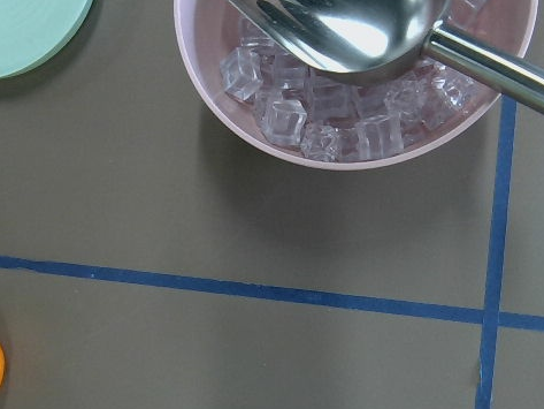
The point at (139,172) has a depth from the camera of 15.9 in.
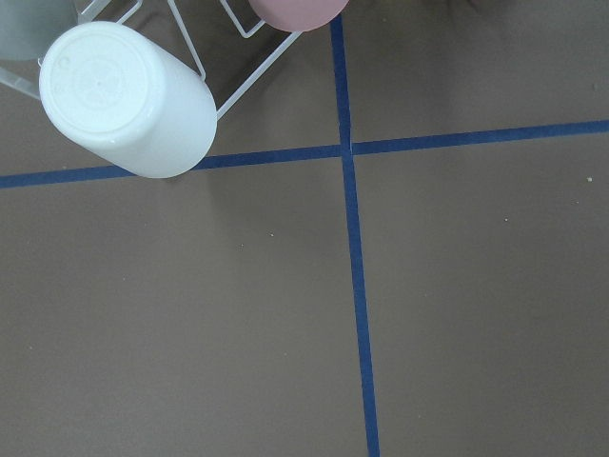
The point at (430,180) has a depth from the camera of 14.3 in.
